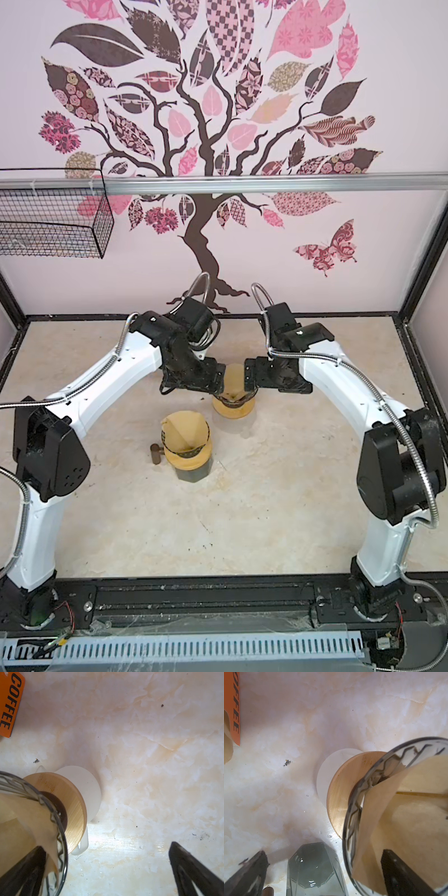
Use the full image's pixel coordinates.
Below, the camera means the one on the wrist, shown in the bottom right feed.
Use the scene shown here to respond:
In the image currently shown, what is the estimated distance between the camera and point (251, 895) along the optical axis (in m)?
0.08

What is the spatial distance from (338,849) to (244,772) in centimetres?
20.3

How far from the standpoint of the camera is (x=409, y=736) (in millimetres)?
258

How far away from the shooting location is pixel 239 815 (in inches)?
7.98

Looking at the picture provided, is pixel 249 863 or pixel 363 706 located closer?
pixel 249 863

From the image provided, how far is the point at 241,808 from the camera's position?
202 millimetres

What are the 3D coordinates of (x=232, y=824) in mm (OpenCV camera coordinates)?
(-163, 59, 202)

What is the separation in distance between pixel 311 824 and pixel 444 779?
7.54 inches

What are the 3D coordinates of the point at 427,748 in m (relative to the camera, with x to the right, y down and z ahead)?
(0.056, -0.021, 0.091)

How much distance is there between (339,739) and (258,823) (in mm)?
183

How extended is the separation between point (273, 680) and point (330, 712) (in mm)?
91

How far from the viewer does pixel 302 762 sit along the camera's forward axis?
0.21 meters

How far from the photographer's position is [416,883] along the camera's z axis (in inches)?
2.73

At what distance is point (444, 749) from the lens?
0.307 feet

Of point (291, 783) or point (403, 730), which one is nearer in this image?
point (291, 783)

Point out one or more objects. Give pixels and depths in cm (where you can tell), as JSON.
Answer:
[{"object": "wooden collar", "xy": [339, 792], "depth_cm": 13.7}, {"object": "glass dripper", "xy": [354, 818]}, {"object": "tan coffee filter", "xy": [422, 826]}]

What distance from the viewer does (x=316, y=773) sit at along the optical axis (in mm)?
224

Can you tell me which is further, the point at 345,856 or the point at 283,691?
the point at 283,691
